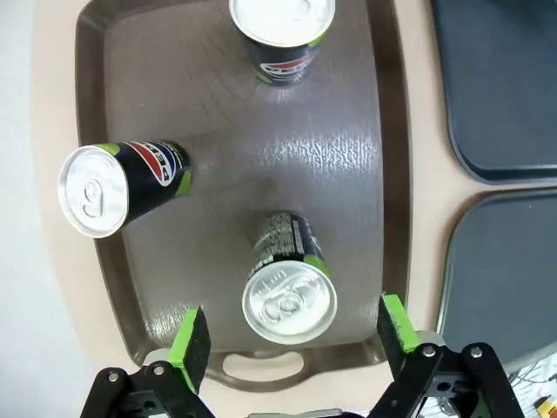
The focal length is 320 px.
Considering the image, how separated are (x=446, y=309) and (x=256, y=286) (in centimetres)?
25.0

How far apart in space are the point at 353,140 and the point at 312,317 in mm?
159

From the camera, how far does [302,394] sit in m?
0.33

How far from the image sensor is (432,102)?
25.4 cm

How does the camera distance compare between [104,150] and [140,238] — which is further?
[140,238]

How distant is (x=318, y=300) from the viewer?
0.17 metres

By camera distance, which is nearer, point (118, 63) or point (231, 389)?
point (118, 63)

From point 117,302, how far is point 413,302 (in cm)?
30.4

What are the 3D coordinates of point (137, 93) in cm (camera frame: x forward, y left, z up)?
(25.2, 12.7, 10.8)

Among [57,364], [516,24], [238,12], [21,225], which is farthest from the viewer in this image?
[57,364]

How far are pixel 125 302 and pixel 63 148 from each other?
0.17 meters

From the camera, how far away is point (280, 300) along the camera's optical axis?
0.542 ft

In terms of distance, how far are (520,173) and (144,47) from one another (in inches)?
15.71

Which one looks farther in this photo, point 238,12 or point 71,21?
point 71,21

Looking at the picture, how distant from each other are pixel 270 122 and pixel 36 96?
257 mm

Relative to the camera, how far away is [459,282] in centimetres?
29.6

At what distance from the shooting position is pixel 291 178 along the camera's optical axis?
0.884 feet

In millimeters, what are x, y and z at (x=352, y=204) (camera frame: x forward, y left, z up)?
(275, -65, 8)

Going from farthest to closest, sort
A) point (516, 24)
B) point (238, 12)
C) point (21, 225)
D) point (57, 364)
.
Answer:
point (57, 364) → point (21, 225) → point (516, 24) → point (238, 12)

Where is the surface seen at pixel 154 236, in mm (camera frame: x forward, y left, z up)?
(283, 117, -22)

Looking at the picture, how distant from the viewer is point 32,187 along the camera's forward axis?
27.3cm

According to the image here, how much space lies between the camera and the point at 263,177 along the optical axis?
269 mm

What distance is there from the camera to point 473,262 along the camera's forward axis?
0.29m
